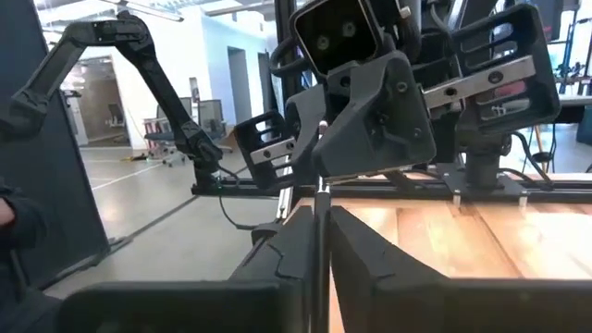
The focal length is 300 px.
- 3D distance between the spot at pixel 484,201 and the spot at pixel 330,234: 0.57 meters
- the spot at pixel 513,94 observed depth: 0.15 meters
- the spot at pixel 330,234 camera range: 0.10 meters
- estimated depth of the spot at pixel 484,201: 0.55 meters
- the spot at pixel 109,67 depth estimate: 4.76 meters
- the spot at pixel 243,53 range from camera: 5.02 meters
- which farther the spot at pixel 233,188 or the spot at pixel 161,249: the spot at pixel 161,249
